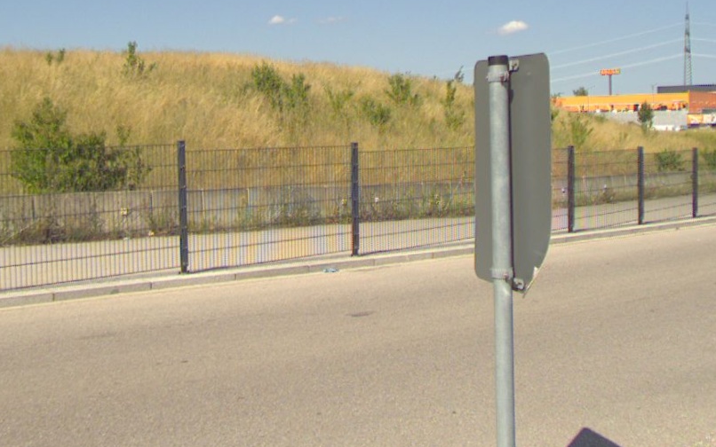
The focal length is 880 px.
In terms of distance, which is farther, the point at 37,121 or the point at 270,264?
the point at 37,121

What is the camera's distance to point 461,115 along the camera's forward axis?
33.3m

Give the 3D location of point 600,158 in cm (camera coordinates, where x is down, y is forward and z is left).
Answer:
(-255, 3650, -945)

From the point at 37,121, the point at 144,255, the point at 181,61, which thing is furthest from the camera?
the point at 181,61

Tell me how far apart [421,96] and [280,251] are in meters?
24.5

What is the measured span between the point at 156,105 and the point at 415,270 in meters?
13.5

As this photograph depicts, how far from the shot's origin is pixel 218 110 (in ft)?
78.1

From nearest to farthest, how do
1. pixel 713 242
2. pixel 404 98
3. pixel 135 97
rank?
pixel 713 242, pixel 135 97, pixel 404 98

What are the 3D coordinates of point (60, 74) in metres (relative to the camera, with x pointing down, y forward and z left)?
(-4.01, 23.69, 8.33)

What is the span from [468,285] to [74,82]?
15.7 m

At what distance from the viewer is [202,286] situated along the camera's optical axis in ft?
27.7

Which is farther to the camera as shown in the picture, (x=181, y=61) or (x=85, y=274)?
(x=181, y=61)

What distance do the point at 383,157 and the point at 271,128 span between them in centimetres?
356

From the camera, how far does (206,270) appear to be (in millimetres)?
9038

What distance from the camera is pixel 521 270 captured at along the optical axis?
10.3 m

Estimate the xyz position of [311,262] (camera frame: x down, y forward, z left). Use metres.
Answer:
(0.41, 9.84, 0.54)

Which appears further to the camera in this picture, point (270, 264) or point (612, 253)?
point (612, 253)

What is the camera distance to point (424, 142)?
28.7 meters

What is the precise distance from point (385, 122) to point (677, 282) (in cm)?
2011

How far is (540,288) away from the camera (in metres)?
9.15

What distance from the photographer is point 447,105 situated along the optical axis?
38.5 m

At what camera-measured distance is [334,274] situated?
9.49 m

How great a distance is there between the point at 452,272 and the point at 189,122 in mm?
13173
